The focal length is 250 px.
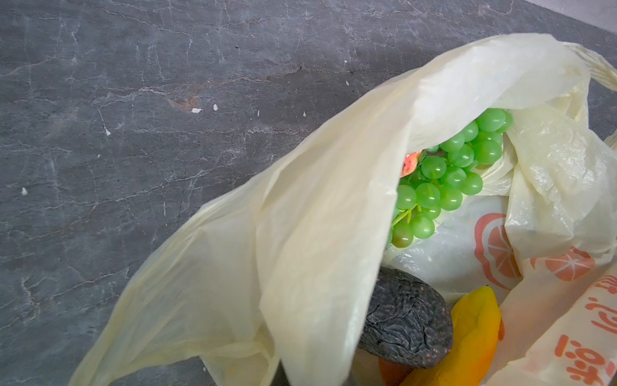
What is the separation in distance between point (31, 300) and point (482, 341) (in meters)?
0.274

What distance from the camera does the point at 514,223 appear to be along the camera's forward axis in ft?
0.752

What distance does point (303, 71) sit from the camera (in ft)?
0.741

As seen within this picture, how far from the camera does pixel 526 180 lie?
21.9cm

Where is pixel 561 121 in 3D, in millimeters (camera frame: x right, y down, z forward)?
(201, -53, 189)

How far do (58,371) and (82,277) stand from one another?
44 millimetres

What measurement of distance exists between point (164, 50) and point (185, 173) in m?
0.101

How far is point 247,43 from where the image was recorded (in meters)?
0.219

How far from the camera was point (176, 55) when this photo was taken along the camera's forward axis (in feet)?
0.655

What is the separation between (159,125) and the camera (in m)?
0.183

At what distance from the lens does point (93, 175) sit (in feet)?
0.543

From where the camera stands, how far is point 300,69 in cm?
22.6

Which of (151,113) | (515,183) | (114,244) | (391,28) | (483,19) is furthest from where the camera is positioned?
(483,19)

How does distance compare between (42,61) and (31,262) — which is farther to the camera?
(42,61)

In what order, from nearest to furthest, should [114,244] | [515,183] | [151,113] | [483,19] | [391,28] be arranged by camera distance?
[114,244], [151,113], [515,183], [391,28], [483,19]

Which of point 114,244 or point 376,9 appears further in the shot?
point 376,9

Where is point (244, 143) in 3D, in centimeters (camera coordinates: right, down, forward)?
(-5.0, -3.7, 19.6)

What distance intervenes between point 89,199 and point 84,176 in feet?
0.051

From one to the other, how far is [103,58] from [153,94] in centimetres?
4.4

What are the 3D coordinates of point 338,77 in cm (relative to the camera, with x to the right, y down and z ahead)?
(2.9, -10.5, 23.4)

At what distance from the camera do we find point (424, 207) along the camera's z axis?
0.190 metres

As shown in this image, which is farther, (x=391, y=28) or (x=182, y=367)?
(x=391, y=28)

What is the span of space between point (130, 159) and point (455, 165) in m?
0.242
